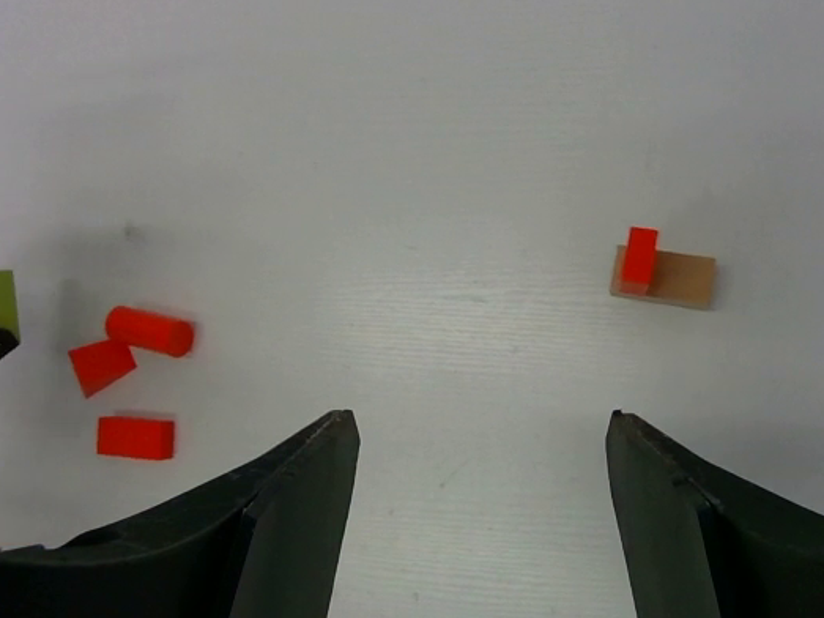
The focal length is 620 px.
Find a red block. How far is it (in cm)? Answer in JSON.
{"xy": [100, 363], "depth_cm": 40.6}
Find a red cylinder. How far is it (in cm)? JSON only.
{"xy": [139, 328], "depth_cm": 38.8}
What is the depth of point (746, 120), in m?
0.329
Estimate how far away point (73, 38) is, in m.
0.435
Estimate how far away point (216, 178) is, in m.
0.403
